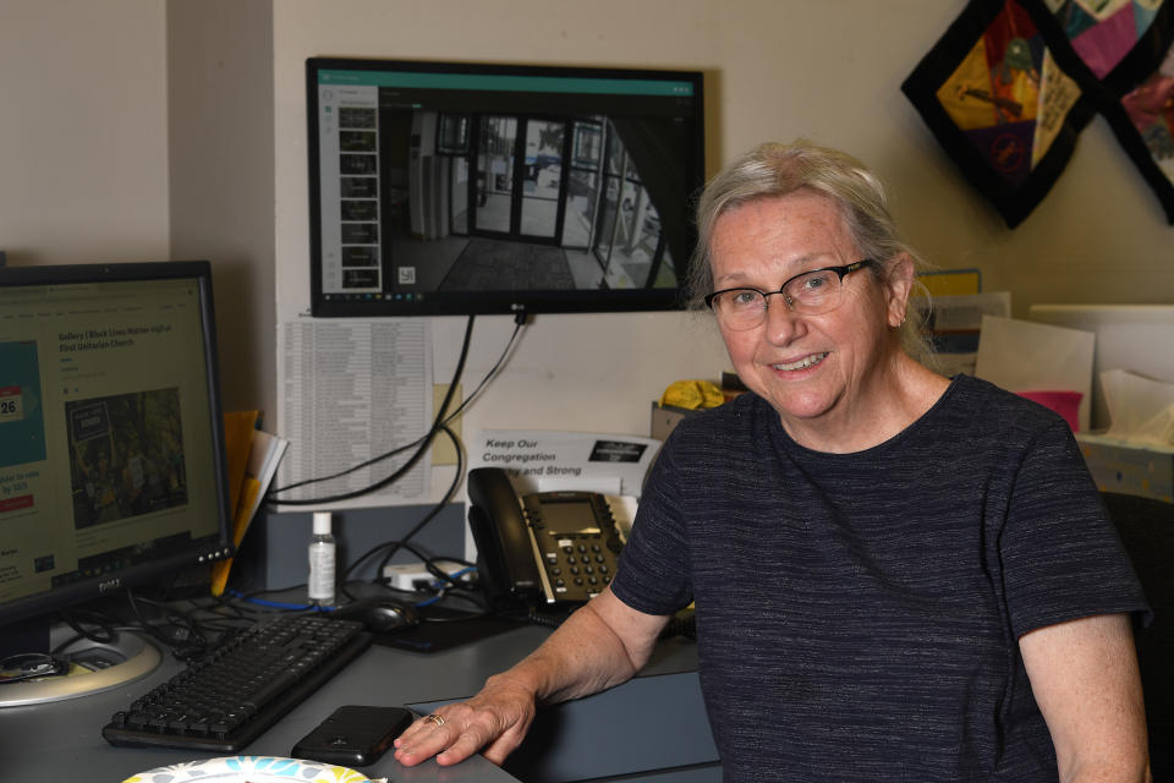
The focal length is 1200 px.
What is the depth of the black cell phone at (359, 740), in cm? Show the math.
Edges: (291, 756), (413, 714)
Physical size across the view ~ 13.5 cm
Size in the image = sqrt((413 - 291)**2 + (756 - 714)**2) = 129 px
Depth = focal length * physical size / size in the image = 1200 * 13.5 / 129 = 125.6 cm
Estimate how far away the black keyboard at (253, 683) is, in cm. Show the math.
Edges: (103, 737), (369, 634)
Physical size across the view ~ 32.5 cm
Size in the image = sqrt((369 - 103)**2 + (737 - 634)**2) = 285 px
Depth = focal length * physical size / size in the image = 1200 * 32.5 / 285 = 136.8 cm
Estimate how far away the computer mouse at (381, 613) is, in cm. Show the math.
Edges: (332, 616), (419, 616)
Physical size across the view ~ 12.3 cm
Size in the image = 419 - 332 = 87 px
Depth = focal length * physical size / size in the image = 1200 * 12.3 / 87 = 169.7 cm
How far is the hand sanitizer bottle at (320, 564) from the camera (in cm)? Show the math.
Edges: (323, 511), (321, 605)
Physical size across the view ~ 14.4 cm
Size in the image = sqrt((323 - 321)**2 + (605 - 511)**2) = 94 px
Depth = focal length * physical size / size in the image = 1200 * 14.4 / 94 = 183.8 cm
